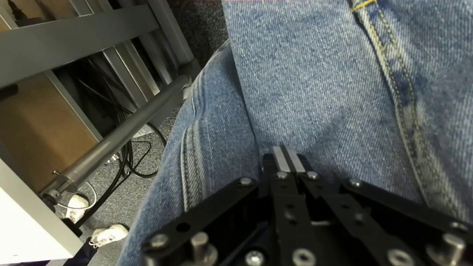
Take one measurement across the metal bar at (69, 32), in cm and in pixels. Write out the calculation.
Real size ≈ 8.3 cm
Edge pixels: (65, 19), (79, 57)
Apparent size = √((79 − 65)² + (57 − 19)²) = 40 px
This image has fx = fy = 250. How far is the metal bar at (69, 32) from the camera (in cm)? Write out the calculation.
Depth = focal length × real size ÷ apparent size = 250 × 8.3 ÷ 40 = 51.9 cm
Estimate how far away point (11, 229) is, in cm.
37.0
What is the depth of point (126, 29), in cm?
70.3
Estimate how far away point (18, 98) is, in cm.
53.2
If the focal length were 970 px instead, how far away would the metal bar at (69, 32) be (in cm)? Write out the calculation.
Depth = focal length × real size ÷ apparent size = 970 × 8.3 ÷ 40 = 201.3 cm
